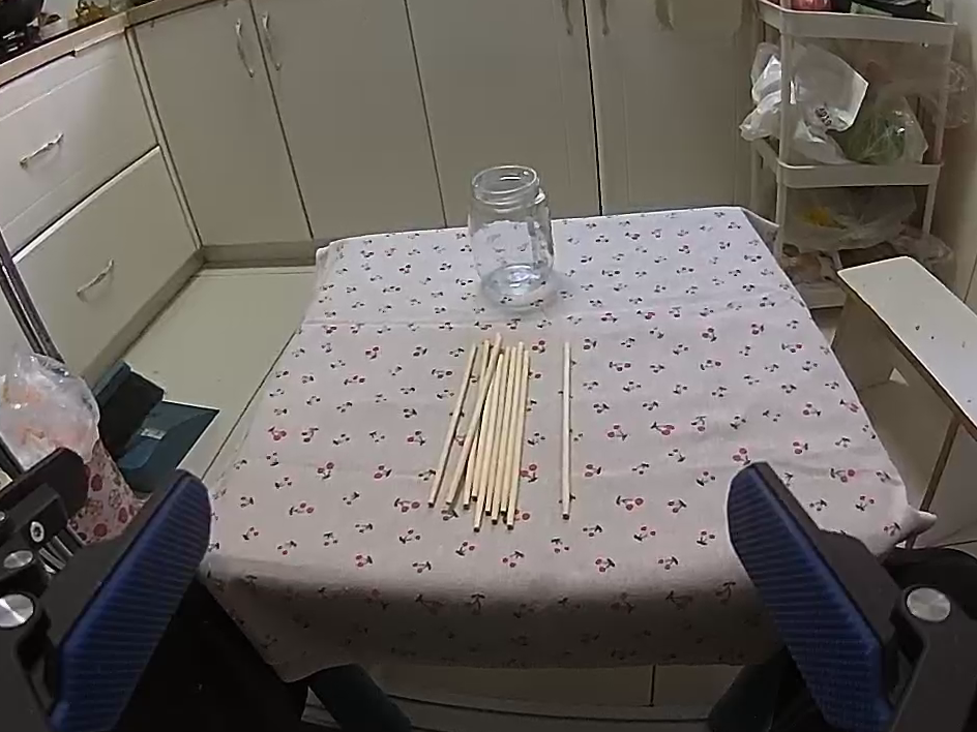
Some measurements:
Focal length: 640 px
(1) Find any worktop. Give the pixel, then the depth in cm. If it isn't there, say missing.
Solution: (723, 393), 49.3 cm
